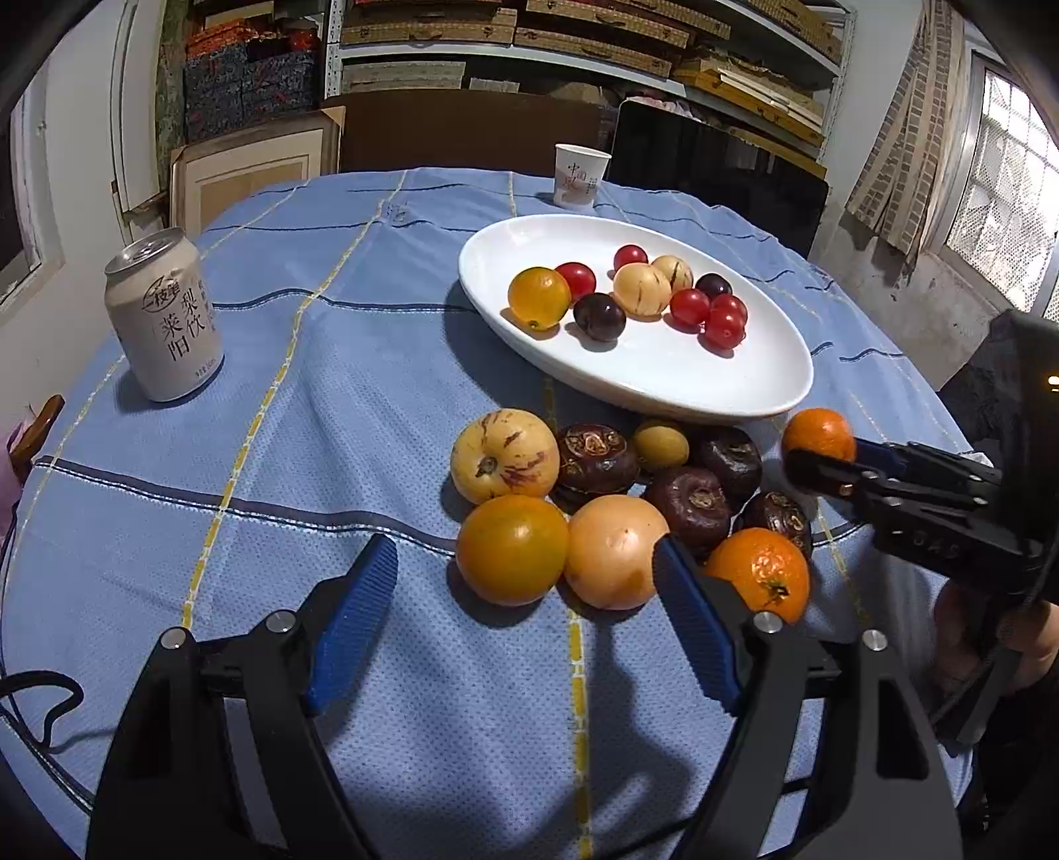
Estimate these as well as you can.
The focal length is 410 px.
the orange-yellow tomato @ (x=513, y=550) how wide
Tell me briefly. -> I'd estimate 3.6 cm.
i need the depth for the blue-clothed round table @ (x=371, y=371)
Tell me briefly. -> Roughly 20.6 cm from the viewpoint.
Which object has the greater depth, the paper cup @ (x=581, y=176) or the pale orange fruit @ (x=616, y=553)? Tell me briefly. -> Farther: the paper cup
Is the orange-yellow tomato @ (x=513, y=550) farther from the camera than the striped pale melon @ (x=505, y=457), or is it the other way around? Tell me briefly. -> The striped pale melon is further.
